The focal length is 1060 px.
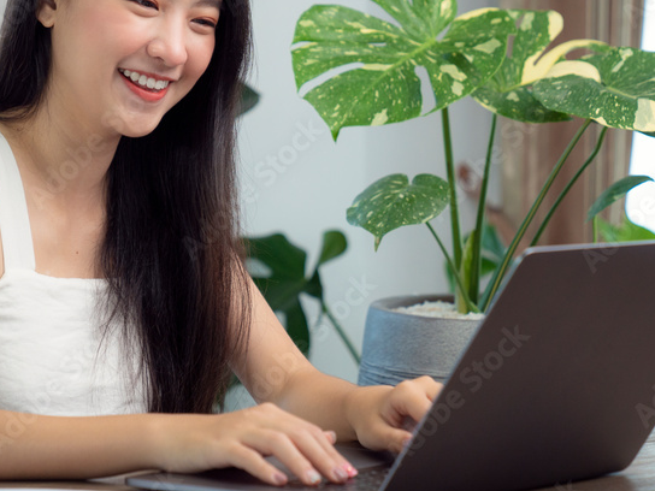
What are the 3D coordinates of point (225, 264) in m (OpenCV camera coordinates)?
(-0.13, 0.02, 1.37)

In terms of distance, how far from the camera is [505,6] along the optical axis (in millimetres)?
2957

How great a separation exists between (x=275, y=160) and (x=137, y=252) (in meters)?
1.39

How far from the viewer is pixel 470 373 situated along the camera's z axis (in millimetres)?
698

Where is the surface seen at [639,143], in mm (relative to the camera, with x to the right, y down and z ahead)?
(852, -277, 2846)

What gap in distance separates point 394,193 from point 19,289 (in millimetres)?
552

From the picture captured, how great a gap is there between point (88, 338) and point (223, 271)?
0.20 metres

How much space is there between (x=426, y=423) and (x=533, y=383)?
4.2 inches

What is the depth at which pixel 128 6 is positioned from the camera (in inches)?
46.5

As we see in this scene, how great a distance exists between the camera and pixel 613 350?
80cm

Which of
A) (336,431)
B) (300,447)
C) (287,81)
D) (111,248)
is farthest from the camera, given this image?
(287,81)

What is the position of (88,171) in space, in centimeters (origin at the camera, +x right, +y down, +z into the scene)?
(-30, -9, 135)

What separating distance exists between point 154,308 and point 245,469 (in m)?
0.50

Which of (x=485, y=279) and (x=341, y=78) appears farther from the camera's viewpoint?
(x=485, y=279)

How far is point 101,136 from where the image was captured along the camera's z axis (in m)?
1.32

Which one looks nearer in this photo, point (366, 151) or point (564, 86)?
point (564, 86)

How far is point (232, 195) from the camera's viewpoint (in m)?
1.43

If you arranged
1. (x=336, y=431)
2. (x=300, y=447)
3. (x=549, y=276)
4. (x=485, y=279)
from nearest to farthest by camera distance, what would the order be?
(x=549, y=276), (x=300, y=447), (x=336, y=431), (x=485, y=279)

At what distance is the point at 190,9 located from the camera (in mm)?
1206

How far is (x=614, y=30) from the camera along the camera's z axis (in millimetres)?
2765

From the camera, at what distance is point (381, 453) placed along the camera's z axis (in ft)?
3.21

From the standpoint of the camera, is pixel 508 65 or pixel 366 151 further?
pixel 366 151

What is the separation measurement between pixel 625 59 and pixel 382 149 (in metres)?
1.63
